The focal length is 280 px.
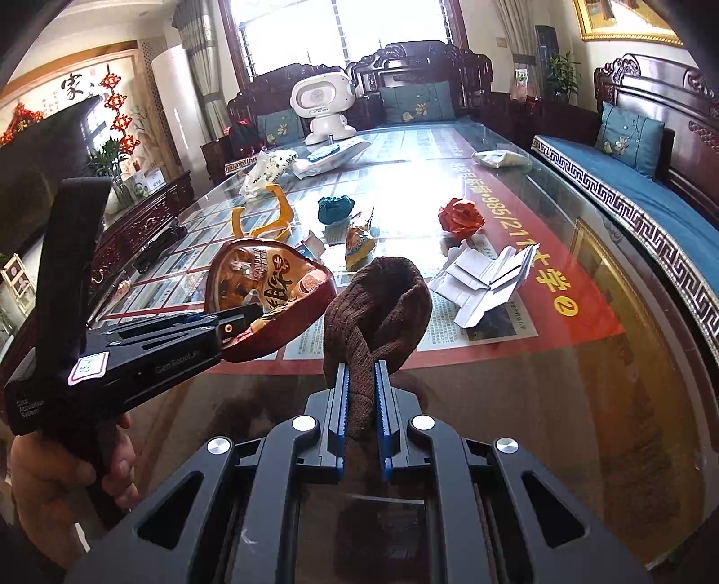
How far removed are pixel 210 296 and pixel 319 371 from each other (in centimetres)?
9.5

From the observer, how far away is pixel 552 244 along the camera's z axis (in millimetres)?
254

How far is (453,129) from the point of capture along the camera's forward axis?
33.90 inches

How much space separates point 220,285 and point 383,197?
309 mm

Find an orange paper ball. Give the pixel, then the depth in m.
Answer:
(461, 216), 0.271 m

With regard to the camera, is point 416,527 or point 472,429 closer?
point 416,527

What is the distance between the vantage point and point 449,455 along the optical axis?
0.06m

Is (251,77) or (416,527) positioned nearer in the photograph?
(416,527)

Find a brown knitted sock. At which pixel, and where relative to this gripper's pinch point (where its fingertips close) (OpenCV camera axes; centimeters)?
(378,306), offset (0.9, -3.4, 0.4)

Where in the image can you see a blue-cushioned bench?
[652,193]

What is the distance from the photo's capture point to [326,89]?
817mm

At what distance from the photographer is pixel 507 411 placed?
0.14 meters

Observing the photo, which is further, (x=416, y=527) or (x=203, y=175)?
(x=203, y=175)

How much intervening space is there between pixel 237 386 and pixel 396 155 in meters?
0.62

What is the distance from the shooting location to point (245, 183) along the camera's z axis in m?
0.54

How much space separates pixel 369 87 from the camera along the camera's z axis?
5.464 feet

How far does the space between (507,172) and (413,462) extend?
0.55 meters

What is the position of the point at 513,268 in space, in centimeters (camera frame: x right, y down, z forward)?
(12.1, -2.5, 18.9)

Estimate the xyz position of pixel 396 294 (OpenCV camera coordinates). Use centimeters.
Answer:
(1.9, -0.4, 13.7)

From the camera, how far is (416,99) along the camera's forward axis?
1.55 m
